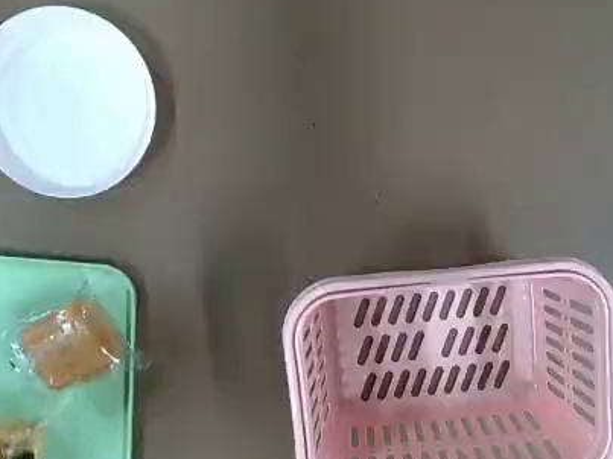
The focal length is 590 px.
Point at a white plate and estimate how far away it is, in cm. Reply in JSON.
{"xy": [61, 88], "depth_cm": 59.0}
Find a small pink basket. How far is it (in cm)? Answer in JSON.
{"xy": [440, 382], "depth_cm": 64.3}
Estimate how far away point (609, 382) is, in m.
0.496
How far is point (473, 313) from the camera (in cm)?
63.2
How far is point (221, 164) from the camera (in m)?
0.606
